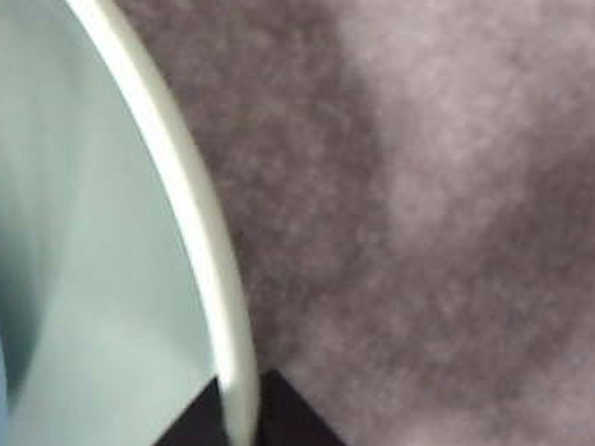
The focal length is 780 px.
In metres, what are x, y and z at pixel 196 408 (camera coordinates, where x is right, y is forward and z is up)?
(-0.014, 0.108, -0.026)

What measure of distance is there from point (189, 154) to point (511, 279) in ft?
0.16

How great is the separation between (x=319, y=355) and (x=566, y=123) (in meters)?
0.05

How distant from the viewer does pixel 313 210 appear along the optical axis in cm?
12.0

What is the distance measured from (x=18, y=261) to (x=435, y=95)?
84mm

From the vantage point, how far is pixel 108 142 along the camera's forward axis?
132 mm

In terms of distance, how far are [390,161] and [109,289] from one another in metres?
0.06

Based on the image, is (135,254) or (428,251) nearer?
(428,251)

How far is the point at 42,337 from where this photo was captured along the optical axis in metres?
0.15

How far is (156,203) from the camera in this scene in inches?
5.18

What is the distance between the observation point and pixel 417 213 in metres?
0.11

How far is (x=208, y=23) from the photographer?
12.1 centimetres

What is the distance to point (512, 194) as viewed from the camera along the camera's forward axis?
0.353 feet

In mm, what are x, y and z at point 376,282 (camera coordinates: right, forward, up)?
(12, 118, -9)

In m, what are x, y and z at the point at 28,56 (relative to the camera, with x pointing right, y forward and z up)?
(-0.047, 0.134, 0.029)

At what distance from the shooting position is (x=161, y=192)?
13.0 cm

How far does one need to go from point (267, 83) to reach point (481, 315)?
46 millimetres

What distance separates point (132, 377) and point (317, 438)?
0.05 metres

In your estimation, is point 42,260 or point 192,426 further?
point 42,260

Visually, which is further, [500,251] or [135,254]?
[135,254]

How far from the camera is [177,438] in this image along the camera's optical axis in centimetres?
9.7
